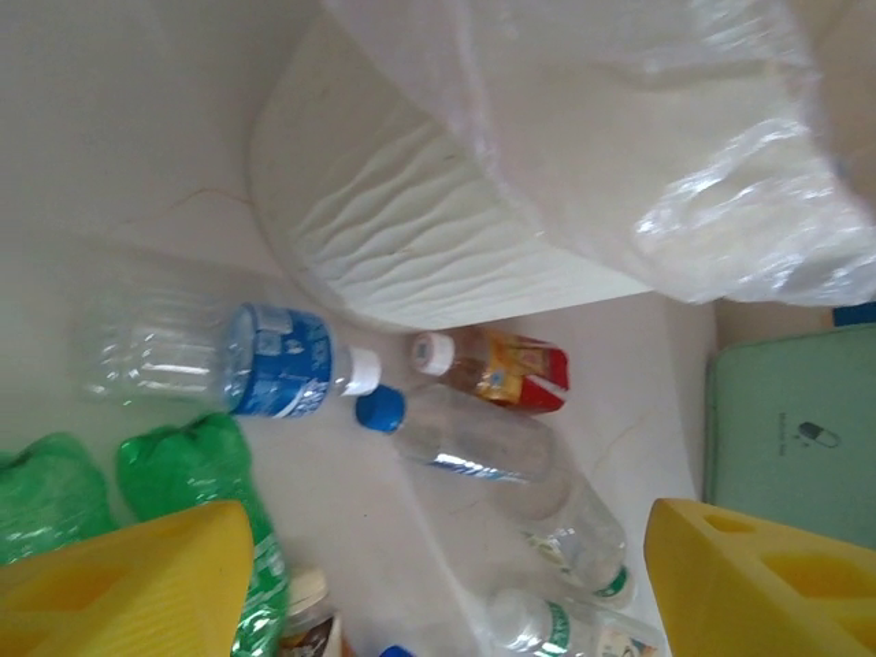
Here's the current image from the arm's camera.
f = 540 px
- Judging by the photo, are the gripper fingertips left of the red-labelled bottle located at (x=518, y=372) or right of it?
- left
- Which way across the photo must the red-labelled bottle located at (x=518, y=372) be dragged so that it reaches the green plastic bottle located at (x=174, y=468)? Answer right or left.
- left
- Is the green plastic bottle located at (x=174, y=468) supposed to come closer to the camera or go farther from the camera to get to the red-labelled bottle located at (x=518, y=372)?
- farther
